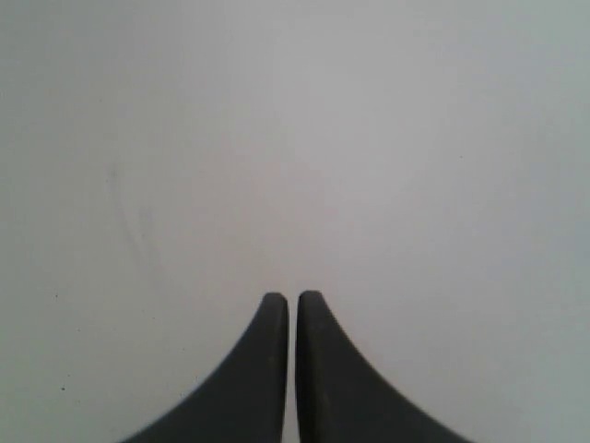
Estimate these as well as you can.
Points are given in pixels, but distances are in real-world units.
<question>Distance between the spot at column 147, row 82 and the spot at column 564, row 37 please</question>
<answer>10.9 in</answer>
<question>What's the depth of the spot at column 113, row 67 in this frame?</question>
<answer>10.8 in</answer>
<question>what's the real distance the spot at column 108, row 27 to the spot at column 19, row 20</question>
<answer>2.0 in</answer>
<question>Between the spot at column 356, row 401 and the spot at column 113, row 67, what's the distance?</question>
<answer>10.2 in</answer>
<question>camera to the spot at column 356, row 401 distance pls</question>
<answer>2.8 in</answer>
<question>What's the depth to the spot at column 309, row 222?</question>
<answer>10.4 in</answer>
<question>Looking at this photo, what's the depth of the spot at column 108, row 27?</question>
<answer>11.0 in</answer>
